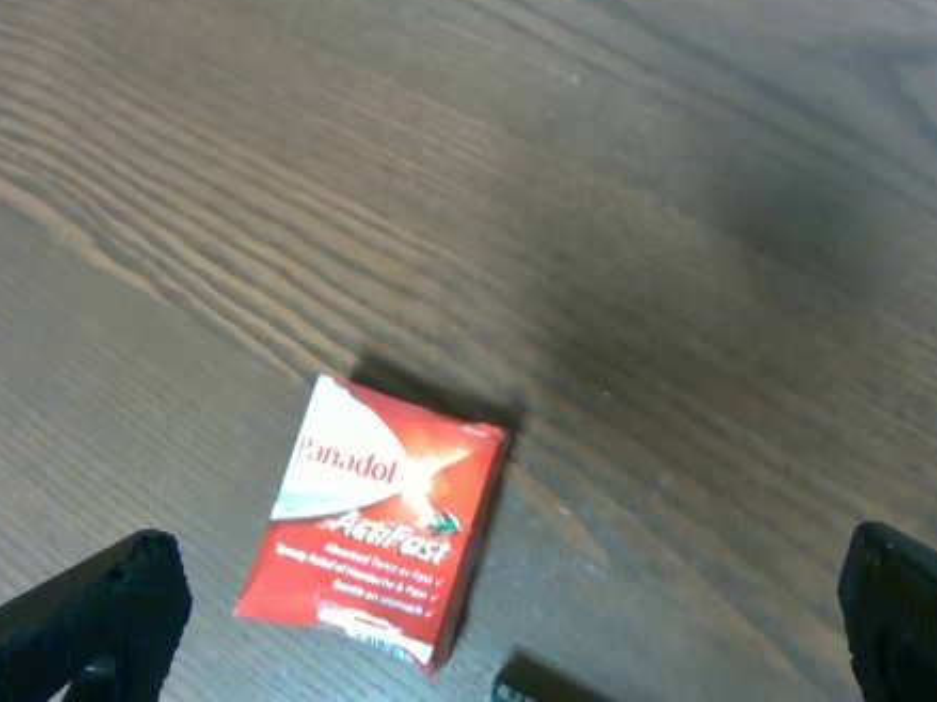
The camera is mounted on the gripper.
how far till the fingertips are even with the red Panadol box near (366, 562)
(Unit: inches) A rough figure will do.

Roughly 4 inches.

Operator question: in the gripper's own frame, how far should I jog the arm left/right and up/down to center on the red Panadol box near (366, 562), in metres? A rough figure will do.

0.04 metres to the left, 0.10 metres down.

